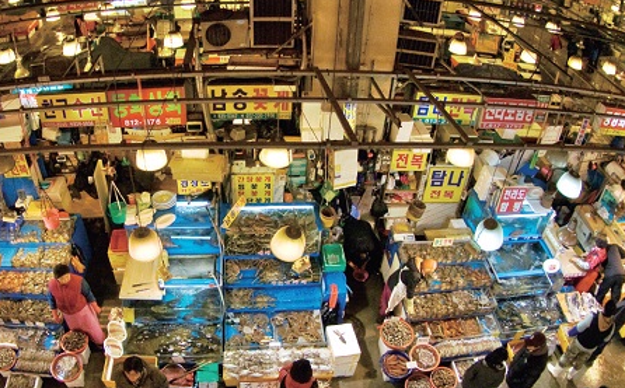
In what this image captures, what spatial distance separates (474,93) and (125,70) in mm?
5528

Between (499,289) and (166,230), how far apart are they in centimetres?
555

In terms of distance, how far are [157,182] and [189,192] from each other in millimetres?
2328

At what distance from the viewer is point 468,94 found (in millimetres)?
9015

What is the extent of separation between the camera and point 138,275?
28.1ft

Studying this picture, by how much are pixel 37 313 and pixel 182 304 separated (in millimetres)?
2309

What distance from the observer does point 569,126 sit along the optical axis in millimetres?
11170

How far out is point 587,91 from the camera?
637cm

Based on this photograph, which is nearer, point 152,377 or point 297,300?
point 152,377

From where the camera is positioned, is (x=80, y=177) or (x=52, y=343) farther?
(x=80, y=177)

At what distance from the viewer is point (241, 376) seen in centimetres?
811

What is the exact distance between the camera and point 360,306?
33.1ft

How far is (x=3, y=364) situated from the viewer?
8124 millimetres

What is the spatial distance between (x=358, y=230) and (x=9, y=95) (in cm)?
656

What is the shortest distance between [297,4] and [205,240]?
416 centimetres

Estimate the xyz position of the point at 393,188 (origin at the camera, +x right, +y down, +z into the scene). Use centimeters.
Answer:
(146, -11, 1056)

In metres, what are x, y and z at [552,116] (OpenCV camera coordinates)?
(4.13, -1.34, 10.22)

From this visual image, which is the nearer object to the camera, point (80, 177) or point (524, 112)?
point (524, 112)

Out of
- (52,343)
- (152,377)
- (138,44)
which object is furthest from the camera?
(138,44)

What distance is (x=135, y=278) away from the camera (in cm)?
854

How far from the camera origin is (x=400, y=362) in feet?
28.7

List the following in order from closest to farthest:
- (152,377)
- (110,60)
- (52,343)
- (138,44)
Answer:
(152,377) → (52,343) → (110,60) → (138,44)

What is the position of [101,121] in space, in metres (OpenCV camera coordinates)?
(-3.41, -1.18, 8.75)
